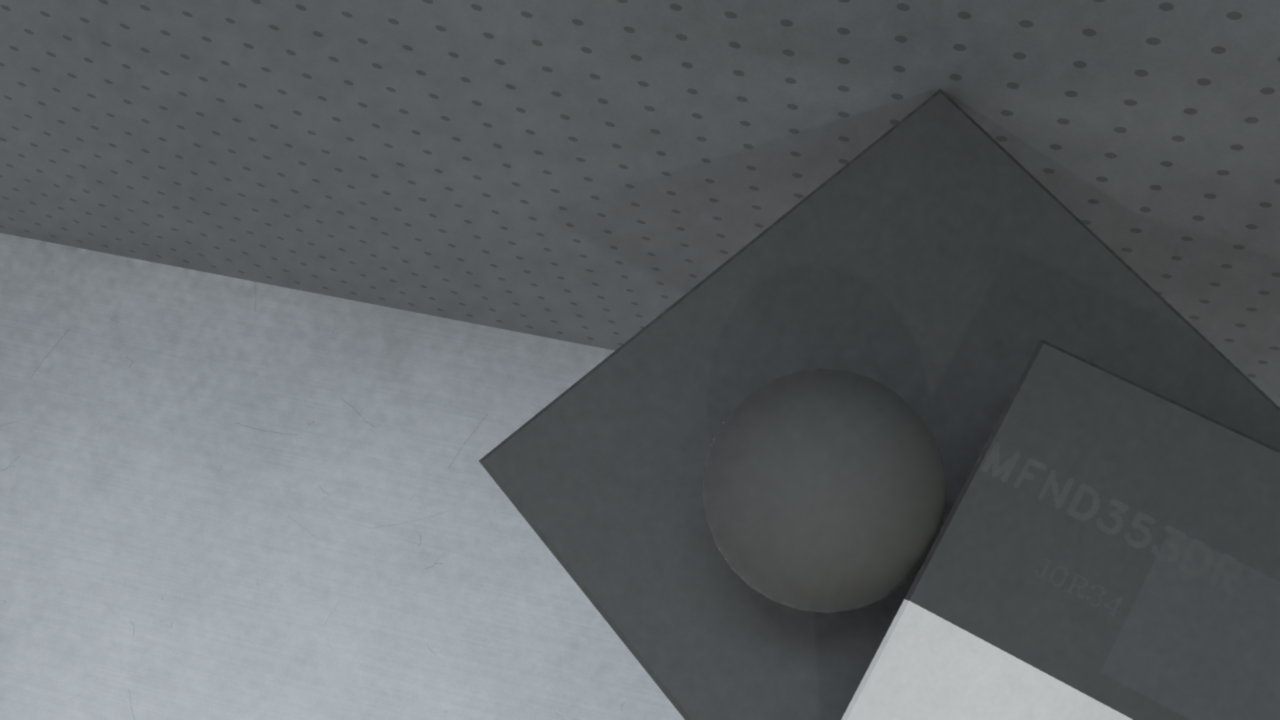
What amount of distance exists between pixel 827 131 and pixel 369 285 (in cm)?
23.0

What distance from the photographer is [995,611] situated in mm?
223

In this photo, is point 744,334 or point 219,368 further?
point 219,368

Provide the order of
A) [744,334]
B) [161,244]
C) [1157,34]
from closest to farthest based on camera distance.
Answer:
[1157,34], [744,334], [161,244]

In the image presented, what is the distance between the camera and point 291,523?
49.7 cm

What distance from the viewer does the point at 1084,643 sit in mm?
220

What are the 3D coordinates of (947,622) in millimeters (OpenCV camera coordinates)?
(47, 40, 224)

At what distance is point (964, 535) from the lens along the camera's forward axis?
22.8 cm

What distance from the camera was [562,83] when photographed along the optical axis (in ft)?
1.060

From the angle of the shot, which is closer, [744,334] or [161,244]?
[744,334]

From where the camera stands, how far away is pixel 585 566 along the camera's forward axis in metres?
0.262

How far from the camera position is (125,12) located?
343 millimetres

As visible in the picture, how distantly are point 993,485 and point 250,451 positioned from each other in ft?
1.108

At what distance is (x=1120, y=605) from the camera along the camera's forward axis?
0.221 meters

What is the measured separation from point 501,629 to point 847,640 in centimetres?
24.1

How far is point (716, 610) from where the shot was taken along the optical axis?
0.257 metres

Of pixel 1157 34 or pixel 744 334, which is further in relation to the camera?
pixel 744 334

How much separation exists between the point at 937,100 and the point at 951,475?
0.075 metres

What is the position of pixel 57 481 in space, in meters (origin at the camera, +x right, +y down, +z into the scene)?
(-0.205, 0.043, 0.514)

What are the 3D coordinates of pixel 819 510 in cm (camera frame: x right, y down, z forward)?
(2.7, 2.3, 22.1)

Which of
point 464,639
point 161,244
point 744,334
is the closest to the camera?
point 744,334

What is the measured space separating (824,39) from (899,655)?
120 millimetres

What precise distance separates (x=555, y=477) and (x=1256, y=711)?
0.402 feet
